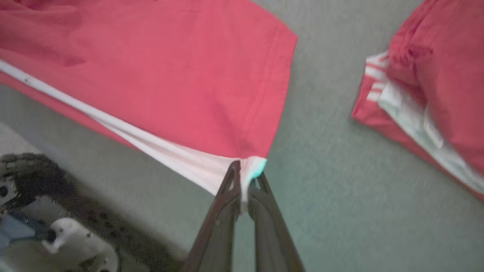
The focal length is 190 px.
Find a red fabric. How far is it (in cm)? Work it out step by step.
Location: (177, 63)
Edges: (38, 78), (289, 78)
Apparent size = 289 - 38 = 251 px
Real size ≈ 23.0 cm
Distance = focal length × real size / apparent size = 190 × 23.0 / 251 = 17.4 cm
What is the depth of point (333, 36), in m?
0.174
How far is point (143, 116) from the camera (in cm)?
16.7
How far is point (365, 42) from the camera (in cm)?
17.3
